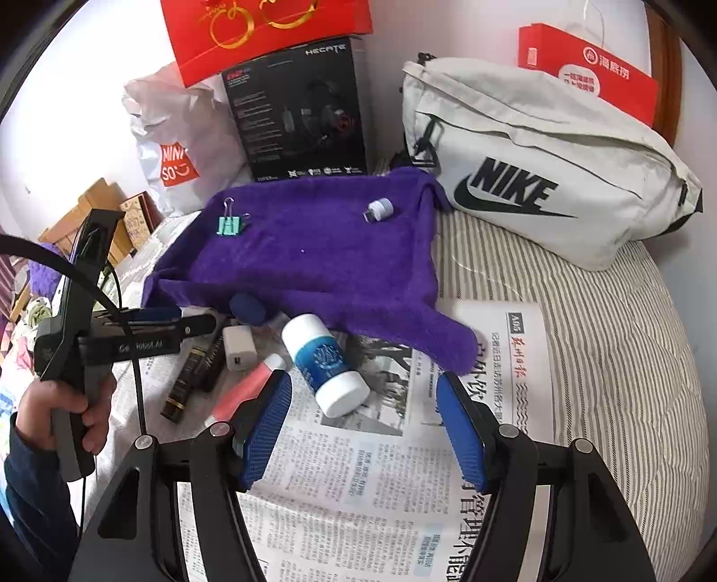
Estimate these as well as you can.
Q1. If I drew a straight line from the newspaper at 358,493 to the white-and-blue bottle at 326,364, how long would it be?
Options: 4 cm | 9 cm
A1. 9 cm

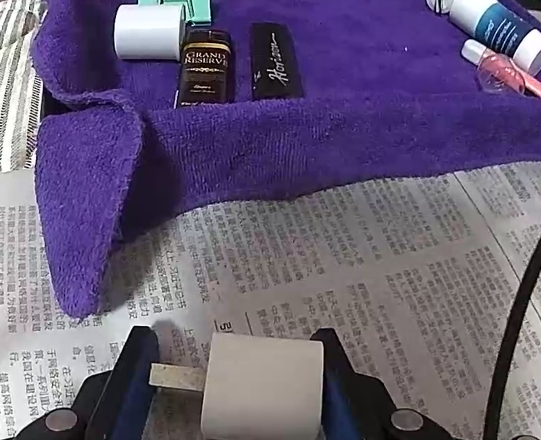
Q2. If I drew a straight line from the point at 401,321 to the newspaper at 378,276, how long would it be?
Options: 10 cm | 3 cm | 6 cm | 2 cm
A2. 2 cm

